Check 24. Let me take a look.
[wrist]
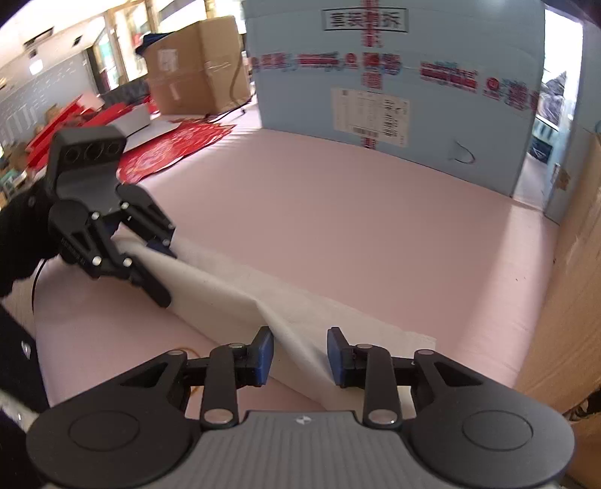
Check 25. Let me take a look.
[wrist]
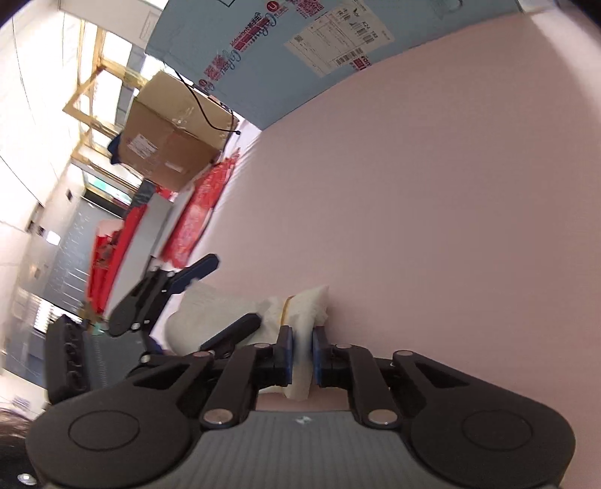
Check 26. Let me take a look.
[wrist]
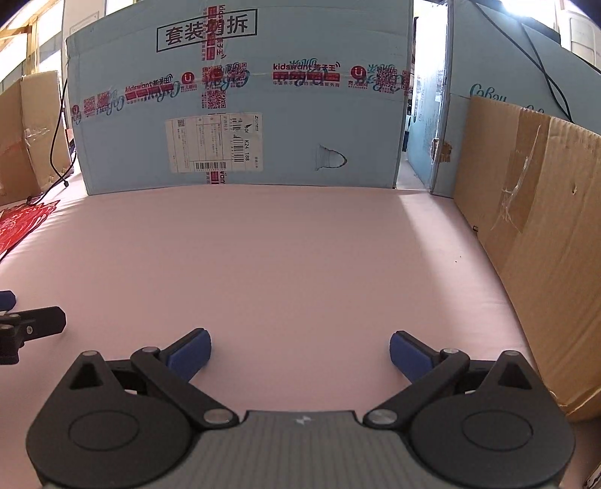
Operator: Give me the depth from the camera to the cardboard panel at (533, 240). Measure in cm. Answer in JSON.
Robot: {"answer_cm": 14.6}
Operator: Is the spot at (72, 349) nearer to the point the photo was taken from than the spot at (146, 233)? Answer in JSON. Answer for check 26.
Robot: {"answer": true}
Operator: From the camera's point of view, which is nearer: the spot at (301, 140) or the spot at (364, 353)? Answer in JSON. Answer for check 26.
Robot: {"answer": "spot at (364, 353)"}
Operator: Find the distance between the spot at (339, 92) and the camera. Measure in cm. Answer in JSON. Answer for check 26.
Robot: {"answer_cm": 27.2}
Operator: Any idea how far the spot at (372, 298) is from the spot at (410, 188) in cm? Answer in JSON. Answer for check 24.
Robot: {"answer_cm": 18.2}
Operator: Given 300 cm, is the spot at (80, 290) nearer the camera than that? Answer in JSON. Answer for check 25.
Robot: {"answer": false}
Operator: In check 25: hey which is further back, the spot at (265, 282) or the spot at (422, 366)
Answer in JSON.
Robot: {"answer": "spot at (265, 282)"}
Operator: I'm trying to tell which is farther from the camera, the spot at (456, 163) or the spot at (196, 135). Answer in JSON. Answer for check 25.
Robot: {"answer": "spot at (196, 135)"}
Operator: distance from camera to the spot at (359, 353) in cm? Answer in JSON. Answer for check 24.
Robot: {"answer_cm": 9.7}
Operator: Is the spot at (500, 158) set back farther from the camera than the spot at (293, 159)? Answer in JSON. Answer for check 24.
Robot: {"answer": false}
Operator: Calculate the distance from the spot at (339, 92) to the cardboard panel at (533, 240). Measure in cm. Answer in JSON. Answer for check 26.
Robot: {"answer_cm": 25.0}
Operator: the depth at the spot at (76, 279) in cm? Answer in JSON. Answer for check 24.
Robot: {"answer_cm": 29.7}
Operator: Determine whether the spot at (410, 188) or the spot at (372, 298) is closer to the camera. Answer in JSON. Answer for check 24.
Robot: {"answer": "spot at (372, 298)"}
